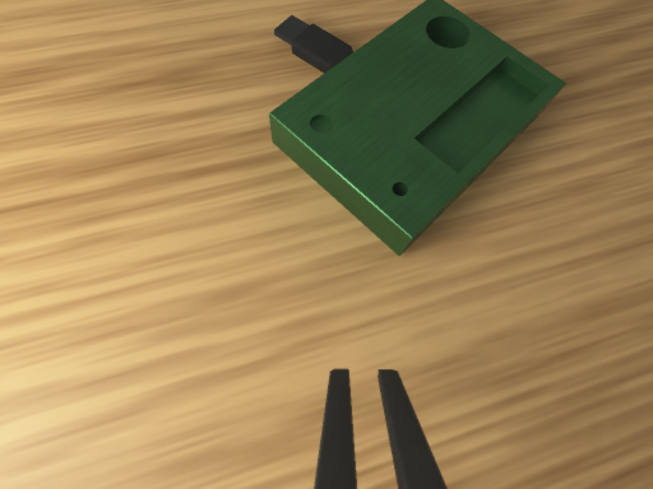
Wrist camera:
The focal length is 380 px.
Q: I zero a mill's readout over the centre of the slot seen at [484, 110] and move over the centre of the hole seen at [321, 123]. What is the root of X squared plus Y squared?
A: about 9.4 centimeters
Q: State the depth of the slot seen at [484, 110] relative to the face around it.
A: about 0.9 centimeters
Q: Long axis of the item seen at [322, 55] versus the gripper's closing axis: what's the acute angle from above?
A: about 37 degrees
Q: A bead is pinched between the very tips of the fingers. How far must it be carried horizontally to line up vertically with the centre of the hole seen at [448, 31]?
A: about 21.5 centimeters
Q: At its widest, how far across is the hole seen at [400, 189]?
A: about 0.8 centimeters
